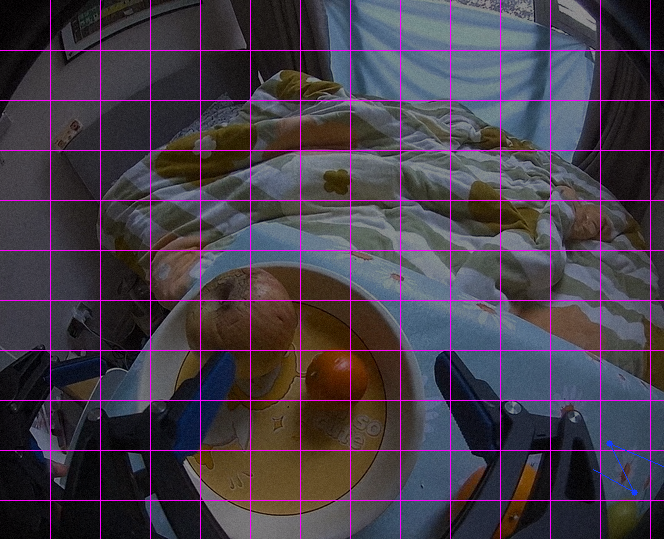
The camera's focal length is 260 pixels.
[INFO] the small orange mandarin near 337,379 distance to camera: 5.2 inches
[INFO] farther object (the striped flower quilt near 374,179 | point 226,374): the striped flower quilt near 374,179
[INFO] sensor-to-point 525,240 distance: 13.7 inches
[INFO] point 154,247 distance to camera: 22.3 inches
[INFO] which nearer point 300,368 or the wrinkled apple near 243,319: the wrinkled apple near 243,319
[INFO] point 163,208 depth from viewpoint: 22.8 inches
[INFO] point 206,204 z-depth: 22.7 inches
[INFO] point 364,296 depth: 6.4 inches
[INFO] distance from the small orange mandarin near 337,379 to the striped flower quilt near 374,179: 19.4 inches
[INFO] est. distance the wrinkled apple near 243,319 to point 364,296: 3.0 inches
